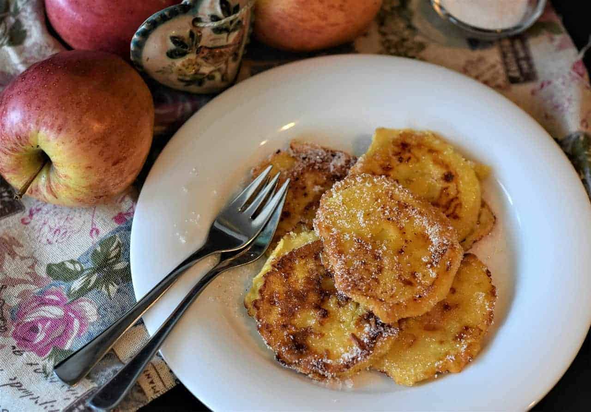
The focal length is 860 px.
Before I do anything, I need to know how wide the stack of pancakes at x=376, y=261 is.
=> About 13.4 centimetres
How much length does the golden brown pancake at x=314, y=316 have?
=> About 7.0 centimetres
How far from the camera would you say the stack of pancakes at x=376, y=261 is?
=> About 42.9 centimetres
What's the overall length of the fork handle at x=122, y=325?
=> About 9.9 centimetres
